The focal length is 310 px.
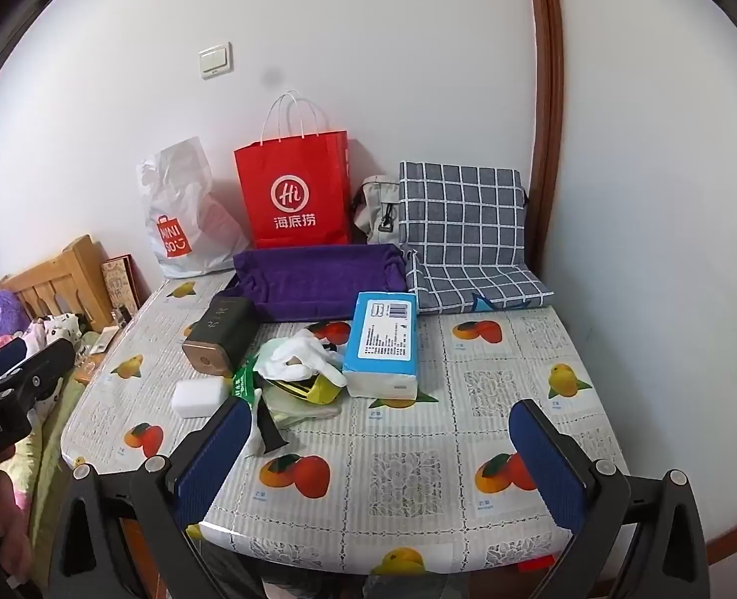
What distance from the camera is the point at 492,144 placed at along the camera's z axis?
0.649 metres

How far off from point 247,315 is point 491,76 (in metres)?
0.750

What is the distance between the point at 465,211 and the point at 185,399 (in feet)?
1.939

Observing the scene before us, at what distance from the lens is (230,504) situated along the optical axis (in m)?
0.261

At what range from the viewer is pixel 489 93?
573 mm

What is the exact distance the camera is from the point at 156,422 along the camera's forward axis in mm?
345

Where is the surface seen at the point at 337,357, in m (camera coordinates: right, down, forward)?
(-0.041, 0.076, 0.395)

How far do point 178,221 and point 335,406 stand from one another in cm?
51.0

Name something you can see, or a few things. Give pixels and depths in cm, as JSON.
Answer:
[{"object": "purple fabric tray", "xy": [320, 280], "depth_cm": 60.6}, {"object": "table", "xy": [424, 481], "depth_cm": 28.6}]

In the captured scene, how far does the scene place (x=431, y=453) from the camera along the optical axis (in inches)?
12.30

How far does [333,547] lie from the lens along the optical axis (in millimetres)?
228

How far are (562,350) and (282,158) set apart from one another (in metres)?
0.640

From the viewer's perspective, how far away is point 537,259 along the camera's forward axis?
2.493ft

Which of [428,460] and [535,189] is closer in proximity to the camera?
[428,460]

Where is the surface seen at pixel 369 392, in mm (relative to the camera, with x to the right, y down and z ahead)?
(1, 117, 373)

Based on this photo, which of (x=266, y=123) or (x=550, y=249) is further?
(x=550, y=249)

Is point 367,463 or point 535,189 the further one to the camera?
point 535,189

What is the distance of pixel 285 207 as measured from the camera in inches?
25.00
